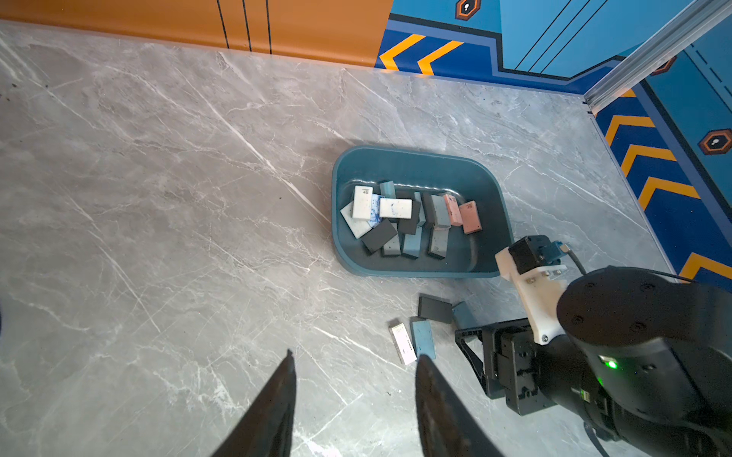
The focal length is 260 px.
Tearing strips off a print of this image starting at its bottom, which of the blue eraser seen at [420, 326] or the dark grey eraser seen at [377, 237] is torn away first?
the blue eraser

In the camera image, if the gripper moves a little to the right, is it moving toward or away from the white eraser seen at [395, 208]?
toward

